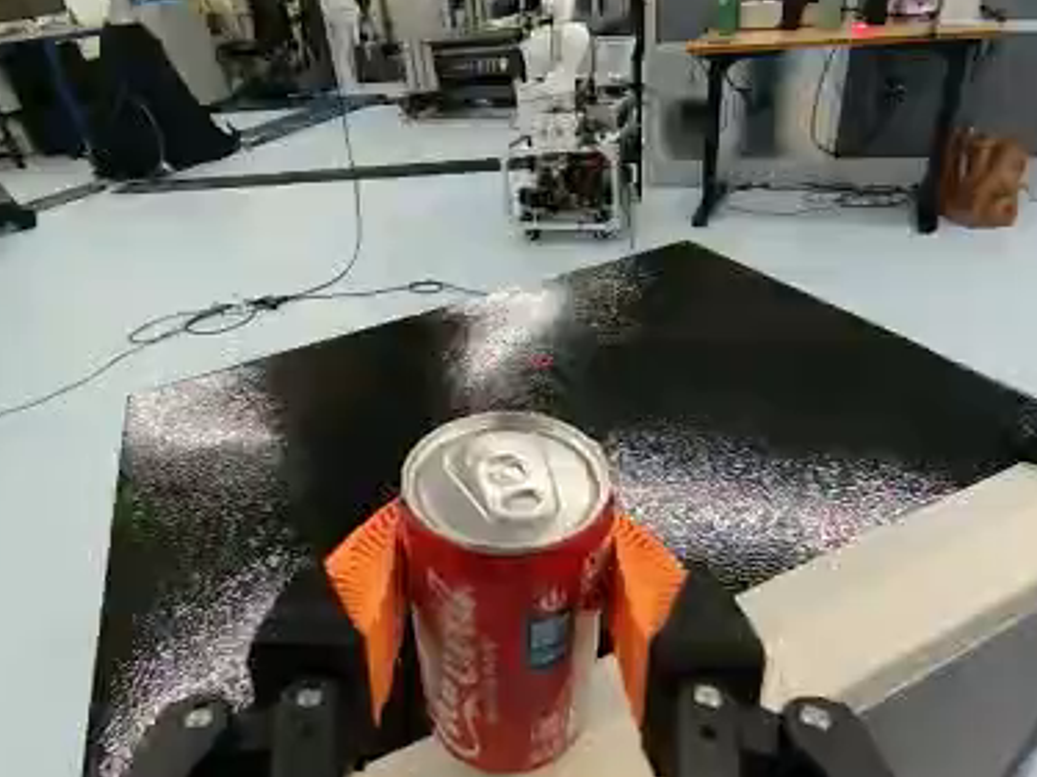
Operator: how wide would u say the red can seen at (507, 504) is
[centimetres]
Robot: 5.0
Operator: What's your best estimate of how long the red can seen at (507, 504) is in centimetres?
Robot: 10.6
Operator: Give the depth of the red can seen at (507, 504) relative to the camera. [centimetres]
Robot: 16.1
